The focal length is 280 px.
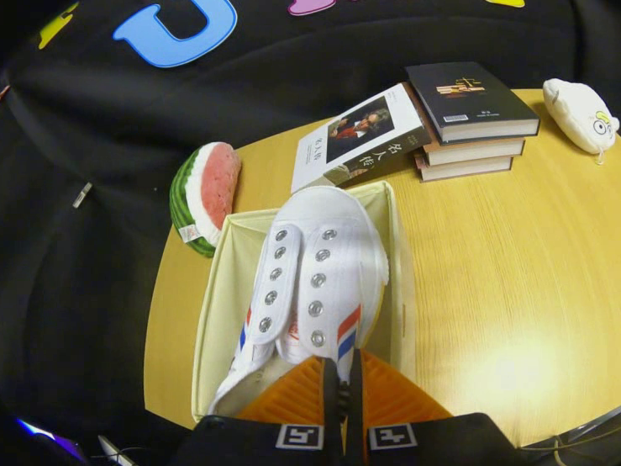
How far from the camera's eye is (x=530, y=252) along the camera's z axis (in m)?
0.299

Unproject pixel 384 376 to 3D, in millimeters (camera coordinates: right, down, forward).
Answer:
(31, 74, 105)

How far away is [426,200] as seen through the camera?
42.0 cm

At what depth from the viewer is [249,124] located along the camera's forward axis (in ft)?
2.460

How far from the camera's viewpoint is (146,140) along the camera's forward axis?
0.746 meters

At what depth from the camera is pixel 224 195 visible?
56.1cm

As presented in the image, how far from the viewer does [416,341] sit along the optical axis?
0.319 meters

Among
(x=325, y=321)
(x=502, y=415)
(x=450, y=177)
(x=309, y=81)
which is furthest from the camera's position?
(x=309, y=81)

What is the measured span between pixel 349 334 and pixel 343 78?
728mm

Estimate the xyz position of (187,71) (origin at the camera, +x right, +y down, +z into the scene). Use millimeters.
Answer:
(-352, -501, 573)

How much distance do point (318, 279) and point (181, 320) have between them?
0.506 metres

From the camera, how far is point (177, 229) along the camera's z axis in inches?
20.31

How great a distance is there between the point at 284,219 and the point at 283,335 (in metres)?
0.091

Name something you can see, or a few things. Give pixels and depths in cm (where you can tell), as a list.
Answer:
- white canvas shoe (314, 276): 15.7 cm
- white plush toy (581, 115)
- book (359, 143): 42.5 cm
- wooden table (542, 283): 27.0 cm
- watermelon-slice plush (207, 194): 51.9 cm
- open cream fabric storage box (215, 301): 27.6 cm

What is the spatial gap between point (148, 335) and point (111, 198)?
2.098 ft

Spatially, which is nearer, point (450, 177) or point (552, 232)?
point (552, 232)

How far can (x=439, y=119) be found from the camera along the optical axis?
1.109ft

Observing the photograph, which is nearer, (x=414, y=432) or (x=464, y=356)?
(x=414, y=432)
